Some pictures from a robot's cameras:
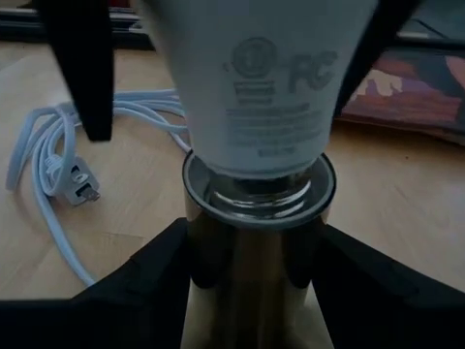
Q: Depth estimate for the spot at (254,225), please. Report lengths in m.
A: 0.071 metres
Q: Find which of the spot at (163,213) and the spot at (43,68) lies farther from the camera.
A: The spot at (43,68)
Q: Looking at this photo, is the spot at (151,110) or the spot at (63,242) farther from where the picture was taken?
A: The spot at (151,110)
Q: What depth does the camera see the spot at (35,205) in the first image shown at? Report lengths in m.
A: 0.174 metres
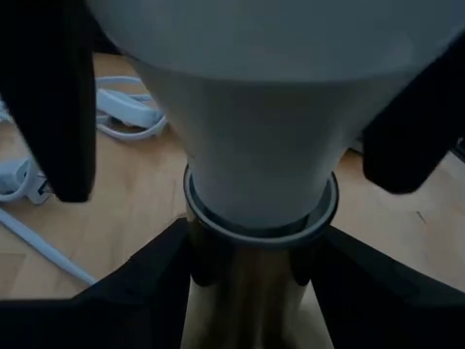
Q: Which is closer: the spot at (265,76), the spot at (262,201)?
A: The spot at (265,76)
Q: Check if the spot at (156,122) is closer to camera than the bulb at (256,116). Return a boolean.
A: False
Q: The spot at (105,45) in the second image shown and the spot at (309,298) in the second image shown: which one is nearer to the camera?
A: The spot at (309,298) in the second image shown
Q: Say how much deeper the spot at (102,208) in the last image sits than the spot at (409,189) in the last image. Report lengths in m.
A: 0.111 metres
